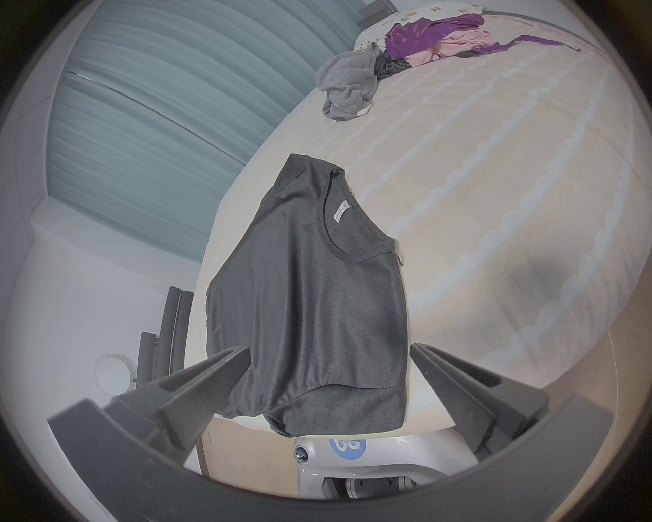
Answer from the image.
Depth check: is the spot at <316, 211> in front of the spot at <278, 137> from the camera's point of view? True or false?
True
Camera distance of the spot at <212, 188>? No need to be exact. Spell it out.
One hundred forty-seven centimetres
Verify: the spot at <270, 348> has smaller depth from the camera than the spot at <223, 365>. True or false?
False
How distant is the spot at <278, 137> from the spot at <223, 365>? No need to be exact. Spell it out.
One hundred centimetres
what depth is the spot at <365, 134> at
No need to be exact. Spell it out.
Twenty-seven centimetres
